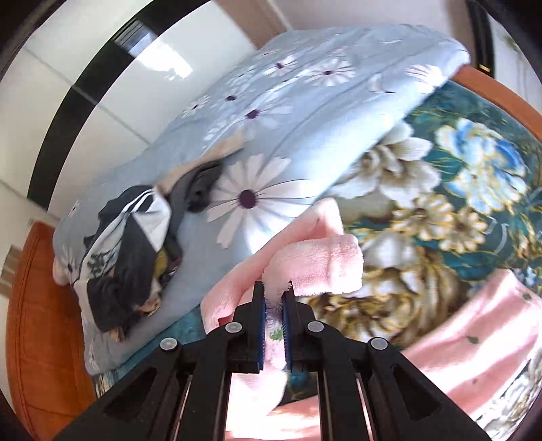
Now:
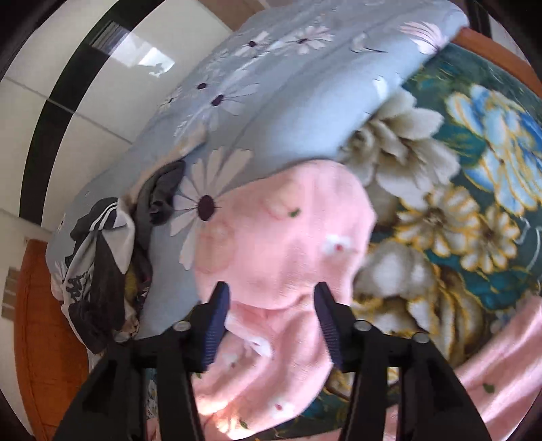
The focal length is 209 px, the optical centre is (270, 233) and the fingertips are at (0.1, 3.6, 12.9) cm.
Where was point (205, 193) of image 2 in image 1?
[245, 188]
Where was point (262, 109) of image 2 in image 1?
[297, 128]
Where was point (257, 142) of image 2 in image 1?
[294, 153]
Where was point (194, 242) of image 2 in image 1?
[234, 226]
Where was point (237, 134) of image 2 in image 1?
[275, 145]
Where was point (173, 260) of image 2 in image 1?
[208, 243]
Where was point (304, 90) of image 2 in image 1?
[332, 118]
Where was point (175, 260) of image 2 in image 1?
[211, 242]
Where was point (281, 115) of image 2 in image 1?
[313, 135]
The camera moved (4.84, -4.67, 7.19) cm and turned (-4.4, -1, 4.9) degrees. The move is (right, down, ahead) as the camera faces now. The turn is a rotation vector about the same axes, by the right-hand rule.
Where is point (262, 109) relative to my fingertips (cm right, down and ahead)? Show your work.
Same point in image 1: (297, 128)
Lens distortion: too large to triangulate
Depth ≈ 26.0 cm
Right of the camera ≈ -1.1 cm
Down from the camera ≈ -17.6 cm
From the fingertips = (right, down, depth) − fingertips = (-1.1, -17.6, 26.0) − (0.1, 3.6, 12.9) = (-1.2, -21.2, 13.1) cm
Between the fingers? no
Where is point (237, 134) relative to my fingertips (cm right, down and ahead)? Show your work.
Same point in image 1: (275, 145)
Lens distortion: too large to triangulate
Depth ≈ 27.6 cm
Right of the camera ≈ -4.8 cm
Down from the camera ≈ -14.4 cm
From the fingertips = (right, down, depth) − fingertips = (-4.8, -14.4, 27.6) − (0.1, 3.6, 12.9) = (-4.9, -18.0, 14.7) cm
Between the fingers? no
